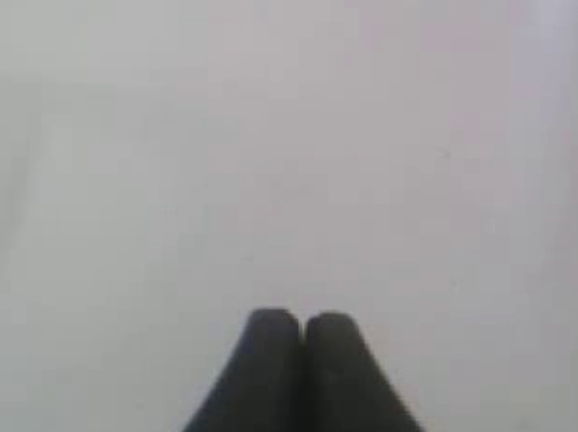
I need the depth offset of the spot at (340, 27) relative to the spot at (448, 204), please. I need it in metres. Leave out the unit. 0.126
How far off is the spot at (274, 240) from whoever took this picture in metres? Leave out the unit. 0.392
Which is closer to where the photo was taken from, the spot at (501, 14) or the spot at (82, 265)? spot at (82, 265)
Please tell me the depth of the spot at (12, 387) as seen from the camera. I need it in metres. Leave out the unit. 0.331
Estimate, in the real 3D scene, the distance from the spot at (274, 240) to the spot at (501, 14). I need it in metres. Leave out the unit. 0.252
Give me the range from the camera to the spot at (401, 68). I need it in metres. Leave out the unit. 0.506
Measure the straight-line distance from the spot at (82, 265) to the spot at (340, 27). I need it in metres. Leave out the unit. 0.237
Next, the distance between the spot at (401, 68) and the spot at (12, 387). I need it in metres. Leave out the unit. 0.274
